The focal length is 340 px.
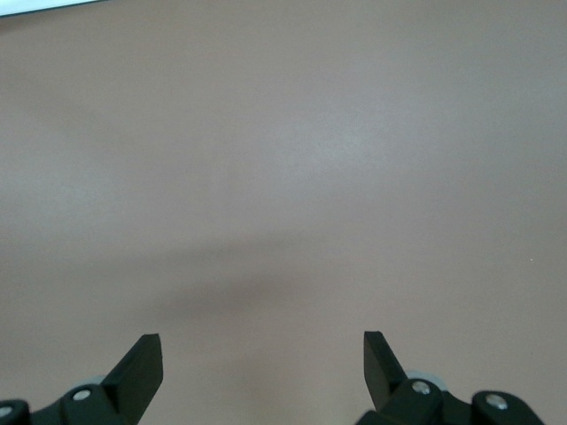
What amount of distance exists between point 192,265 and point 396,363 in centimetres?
56.9

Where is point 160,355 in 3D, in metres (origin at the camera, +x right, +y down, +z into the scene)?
(-0.059, 0.067, 0.161)

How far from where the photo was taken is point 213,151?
24.56 inches

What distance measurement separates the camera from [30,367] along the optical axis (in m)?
0.682

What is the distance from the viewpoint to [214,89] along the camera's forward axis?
0.613 metres

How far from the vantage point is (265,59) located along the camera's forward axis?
605 mm

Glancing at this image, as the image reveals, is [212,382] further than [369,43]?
Yes

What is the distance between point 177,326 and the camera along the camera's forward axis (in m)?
0.660

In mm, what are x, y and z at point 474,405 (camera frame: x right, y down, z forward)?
(55, 55, 98)

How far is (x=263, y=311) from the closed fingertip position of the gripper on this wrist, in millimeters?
504

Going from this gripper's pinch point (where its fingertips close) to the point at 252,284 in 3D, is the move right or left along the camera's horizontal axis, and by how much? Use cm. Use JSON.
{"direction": "left", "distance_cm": 5.1}

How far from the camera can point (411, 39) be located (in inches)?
23.27

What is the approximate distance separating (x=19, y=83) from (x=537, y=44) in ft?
3.030

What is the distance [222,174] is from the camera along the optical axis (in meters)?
0.628

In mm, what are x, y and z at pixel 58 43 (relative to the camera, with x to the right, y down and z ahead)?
(-410, -308, 613)

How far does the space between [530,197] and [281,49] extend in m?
0.517

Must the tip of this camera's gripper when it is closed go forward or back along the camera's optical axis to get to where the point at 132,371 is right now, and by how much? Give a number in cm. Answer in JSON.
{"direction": "back", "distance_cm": 4.2}

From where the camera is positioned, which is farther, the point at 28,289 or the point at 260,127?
the point at 28,289

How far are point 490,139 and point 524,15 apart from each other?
0.698 ft

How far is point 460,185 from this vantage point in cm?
61.3

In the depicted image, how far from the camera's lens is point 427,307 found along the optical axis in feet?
2.081

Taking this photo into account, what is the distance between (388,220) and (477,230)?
0.161 meters

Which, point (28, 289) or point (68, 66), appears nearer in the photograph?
point (68, 66)

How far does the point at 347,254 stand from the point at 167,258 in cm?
33.8

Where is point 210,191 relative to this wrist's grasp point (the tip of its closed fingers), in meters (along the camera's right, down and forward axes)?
(-0.128, -0.101, 0.468)
